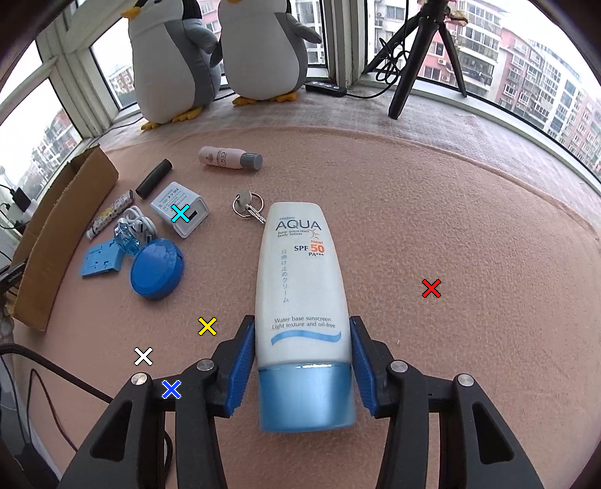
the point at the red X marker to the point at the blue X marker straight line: 6.0 inches.
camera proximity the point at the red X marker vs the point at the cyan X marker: The point at the red X marker.
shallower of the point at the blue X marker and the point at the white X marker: The point at the blue X marker.
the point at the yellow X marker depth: 5.5 inches.
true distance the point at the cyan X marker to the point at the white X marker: 4.5 inches.
